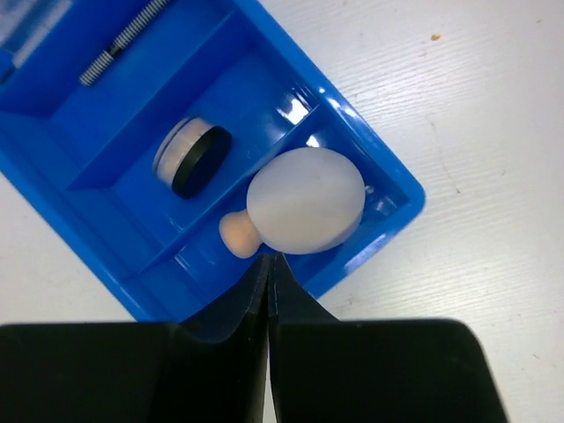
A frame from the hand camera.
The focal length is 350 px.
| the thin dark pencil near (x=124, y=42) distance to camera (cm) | 28.3 |
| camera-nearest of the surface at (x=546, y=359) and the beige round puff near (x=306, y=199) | beige round puff near (x=306, y=199) |
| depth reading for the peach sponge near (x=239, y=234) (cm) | 26.6 |
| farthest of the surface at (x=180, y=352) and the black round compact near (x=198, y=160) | black round compact near (x=198, y=160) |
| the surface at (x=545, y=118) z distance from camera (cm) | 26.7 |
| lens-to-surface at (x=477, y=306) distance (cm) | 29.3 |
